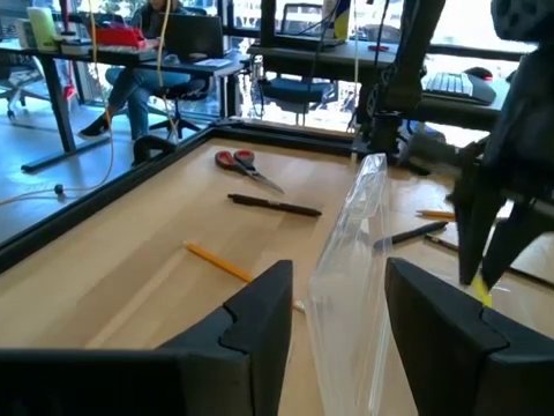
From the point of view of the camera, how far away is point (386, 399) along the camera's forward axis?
0.940ft

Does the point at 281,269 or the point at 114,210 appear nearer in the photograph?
the point at 281,269

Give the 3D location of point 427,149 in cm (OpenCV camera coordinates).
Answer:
(11.8, -4.6, 28.5)

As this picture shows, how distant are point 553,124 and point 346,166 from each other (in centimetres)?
48.9

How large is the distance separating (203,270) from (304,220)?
0.172m

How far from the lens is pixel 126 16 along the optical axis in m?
2.714

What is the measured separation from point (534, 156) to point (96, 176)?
3205mm

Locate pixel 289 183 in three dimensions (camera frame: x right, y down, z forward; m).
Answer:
(0.022, -0.042, 0.645)

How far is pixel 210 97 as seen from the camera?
10.747 ft

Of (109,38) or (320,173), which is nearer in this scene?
(320,173)

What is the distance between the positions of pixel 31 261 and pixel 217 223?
0.215 meters

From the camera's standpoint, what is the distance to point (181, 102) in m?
3.509

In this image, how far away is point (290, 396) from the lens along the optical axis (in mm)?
288

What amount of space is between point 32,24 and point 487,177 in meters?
2.975

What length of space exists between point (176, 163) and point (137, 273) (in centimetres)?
32.4

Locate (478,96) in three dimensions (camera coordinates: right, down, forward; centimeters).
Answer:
(56.3, -31.1, 100.5)

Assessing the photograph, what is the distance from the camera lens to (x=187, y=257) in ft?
1.468

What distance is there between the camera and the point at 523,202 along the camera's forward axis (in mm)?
273

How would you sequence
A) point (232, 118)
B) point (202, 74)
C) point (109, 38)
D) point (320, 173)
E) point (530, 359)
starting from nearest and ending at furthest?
point (530, 359), point (320, 173), point (232, 118), point (202, 74), point (109, 38)

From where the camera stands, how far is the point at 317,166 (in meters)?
0.717

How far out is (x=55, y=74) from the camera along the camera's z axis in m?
3.050

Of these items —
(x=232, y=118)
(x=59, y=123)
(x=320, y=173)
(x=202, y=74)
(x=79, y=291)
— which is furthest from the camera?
(x=59, y=123)
